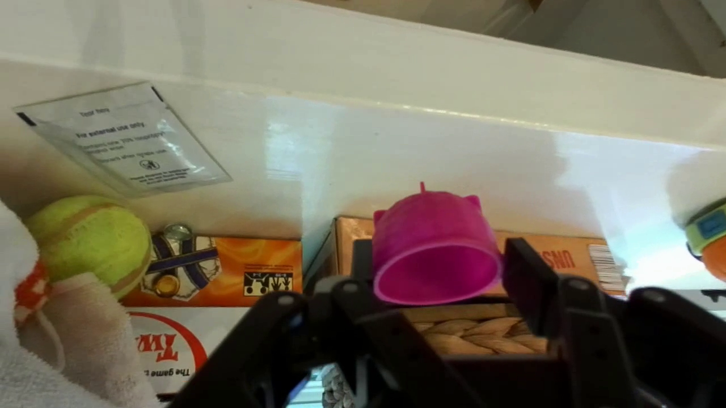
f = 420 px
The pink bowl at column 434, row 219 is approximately five centimetres in width.
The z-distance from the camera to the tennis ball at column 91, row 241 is twenty-two centimetres.
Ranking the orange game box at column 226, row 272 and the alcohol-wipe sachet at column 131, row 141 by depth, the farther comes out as the orange game box.
